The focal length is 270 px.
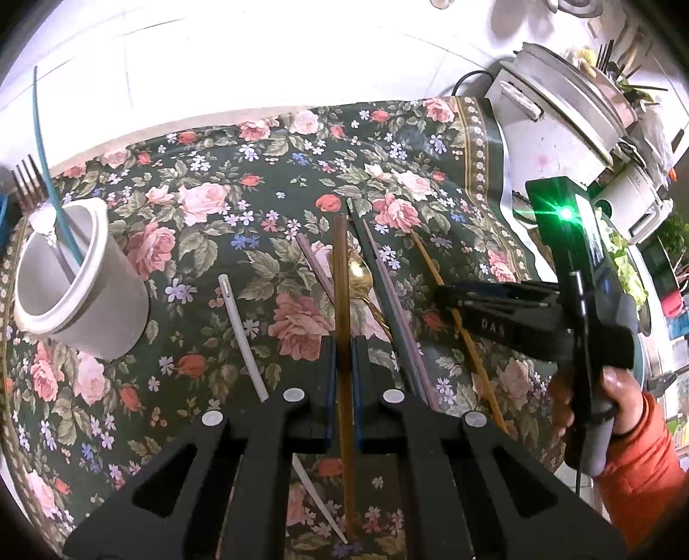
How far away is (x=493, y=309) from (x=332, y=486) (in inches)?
6.51

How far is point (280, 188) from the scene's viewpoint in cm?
26.5

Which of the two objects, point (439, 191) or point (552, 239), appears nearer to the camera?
point (552, 239)

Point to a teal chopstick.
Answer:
(48, 178)

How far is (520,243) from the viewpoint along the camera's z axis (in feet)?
1.11

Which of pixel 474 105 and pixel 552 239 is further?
pixel 474 105

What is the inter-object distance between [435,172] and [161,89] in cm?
38.9

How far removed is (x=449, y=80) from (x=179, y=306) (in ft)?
1.64

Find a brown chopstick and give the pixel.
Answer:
(340, 276)

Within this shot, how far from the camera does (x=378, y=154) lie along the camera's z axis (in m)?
0.34

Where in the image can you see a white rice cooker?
(556, 116)

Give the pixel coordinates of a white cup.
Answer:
(73, 284)

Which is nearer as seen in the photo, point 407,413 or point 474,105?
point 407,413

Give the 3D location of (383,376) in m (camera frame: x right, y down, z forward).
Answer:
(0.014, 0.037, 0.094)

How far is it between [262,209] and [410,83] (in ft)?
1.02

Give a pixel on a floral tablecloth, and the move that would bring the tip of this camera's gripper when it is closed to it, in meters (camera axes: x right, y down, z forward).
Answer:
[215, 216], offset (-0.125, -0.095, 0.099)

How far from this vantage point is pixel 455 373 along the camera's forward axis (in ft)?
0.69

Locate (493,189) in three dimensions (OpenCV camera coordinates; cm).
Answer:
(22.9, -13.6, 34.6)

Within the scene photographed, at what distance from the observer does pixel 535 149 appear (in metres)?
0.27

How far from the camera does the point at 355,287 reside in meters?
0.22

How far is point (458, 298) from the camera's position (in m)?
0.20

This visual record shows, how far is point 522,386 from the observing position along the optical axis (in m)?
0.23
